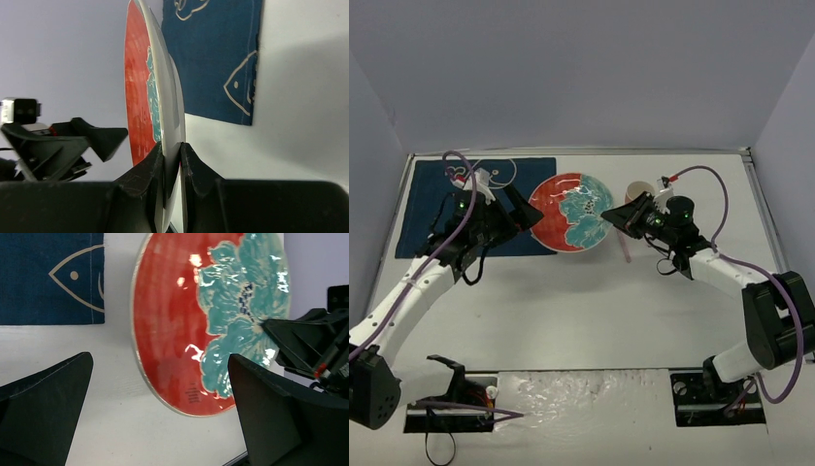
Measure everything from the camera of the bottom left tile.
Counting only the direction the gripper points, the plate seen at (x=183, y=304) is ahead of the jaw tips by 4.8 cm.
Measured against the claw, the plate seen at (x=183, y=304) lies right.
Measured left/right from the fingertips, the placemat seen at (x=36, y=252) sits 15.3 cm to the left.
